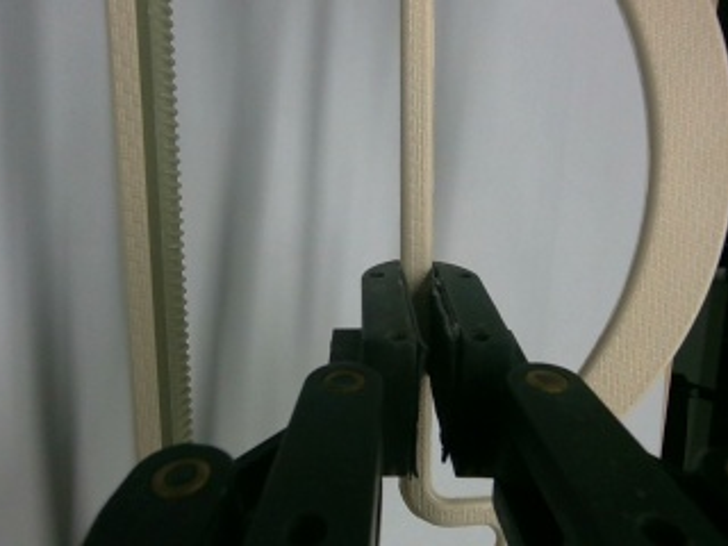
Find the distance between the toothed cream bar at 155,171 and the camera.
8.5 cm.

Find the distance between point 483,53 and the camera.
21.8 cm.

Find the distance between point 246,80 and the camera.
14.8 cm.

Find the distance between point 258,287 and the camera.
15.6 cm.

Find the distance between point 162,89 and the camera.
8.5 cm.

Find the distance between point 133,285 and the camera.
8.8 cm.

